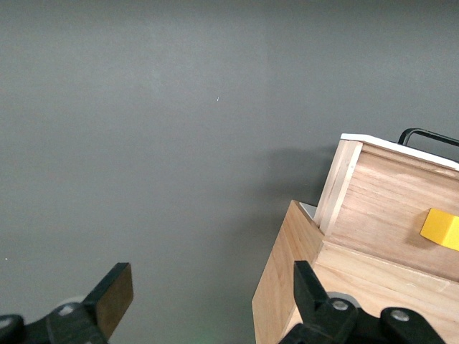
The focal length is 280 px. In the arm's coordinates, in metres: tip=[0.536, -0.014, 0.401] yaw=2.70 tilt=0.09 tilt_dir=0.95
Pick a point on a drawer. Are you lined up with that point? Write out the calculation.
Drawer: pixel (379, 208)
Where the gripper would land: (229, 170)
Gap right in the picture ≈ 0.248 m
Gap up in the picture ≈ -0.048 m
Picture right, in the arm's axes = (cos(yaw), sin(yaw)) = (cos(2.70), sin(2.70)) = (-0.904, 0.427)
Picture up, in the arm's axes = (-sin(yaw), cos(yaw)) = (-0.427, -0.904)
Move = gap right * picture right + gap up * picture up = 0.248 * (-0.904, 0.427) + (-0.048) * (-0.427, -0.904) = (-0.204, 0.149) m
Goal = tip + move = (0.536, -0.014) + (-0.204, 0.149) = (0.332, 0.135) m
Distance to move = sqrt((-0.204)^2 + 0.149^2) = 0.253 m
Lined up (within 0.02 m)? 0.253 >= 0.02, so no
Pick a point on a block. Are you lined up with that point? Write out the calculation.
Block: pixel (441, 228)
Where the gripper would land: (229, 170)
Gap right in the picture ≈ 0.327 m
Gap up in the picture ≈ -0.071 m
Picture right, in the arm's axes = (cos(yaw), sin(yaw)) = (cos(2.70), sin(2.70)) = (-0.904, 0.427)
Picture up, in the arm's axes = (-sin(yaw), cos(yaw)) = (-0.427, -0.904)
Move = gap right * picture right + gap up * picture up = 0.327 * (-0.904, 0.427) + (-0.071) * (-0.427, -0.904) = (-0.265, 0.204) m
Goal = tip + move = (0.536, -0.014) + (-0.265, 0.204) = (0.271, 0.190) m
Distance to move = sqrt((-0.265)^2 + 0.204^2) = 0.334 m
Lined up (within 0.02 m)? 0.334 >= 0.02, so no
